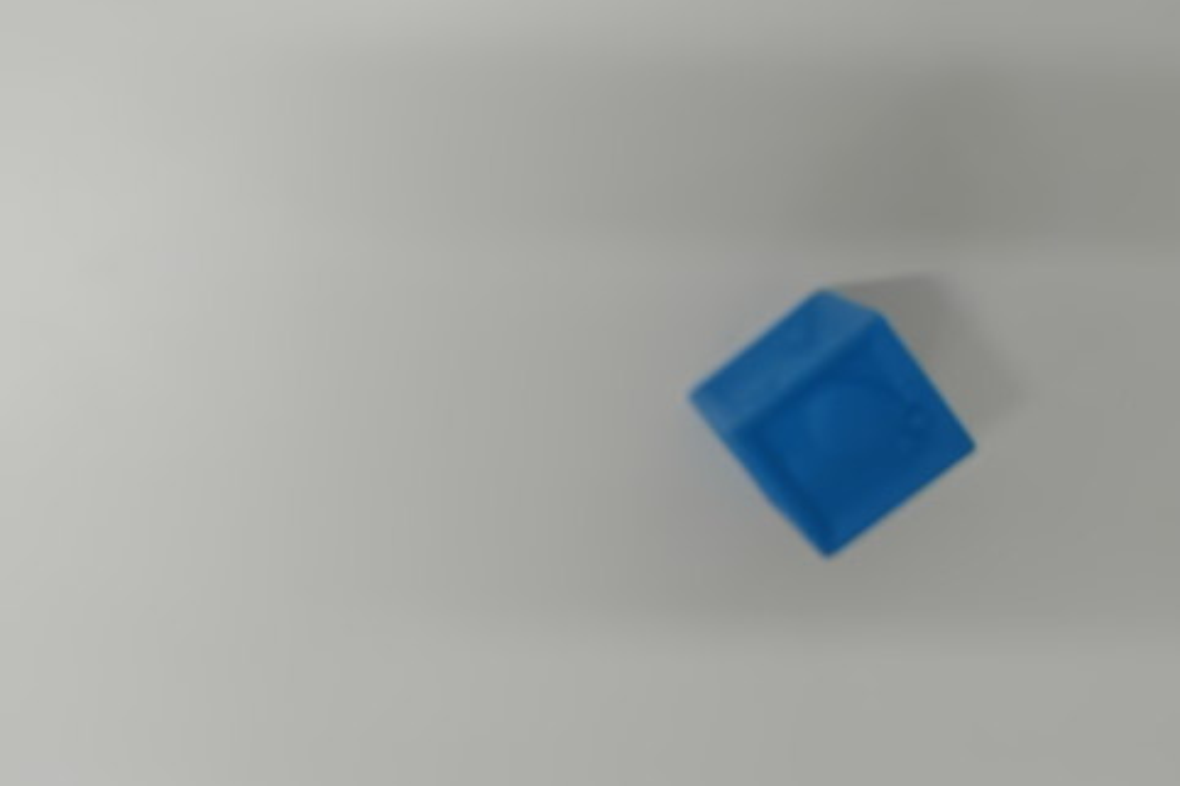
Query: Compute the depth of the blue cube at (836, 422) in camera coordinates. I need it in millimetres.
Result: 366 mm
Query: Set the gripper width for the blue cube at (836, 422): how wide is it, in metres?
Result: 0.055 m
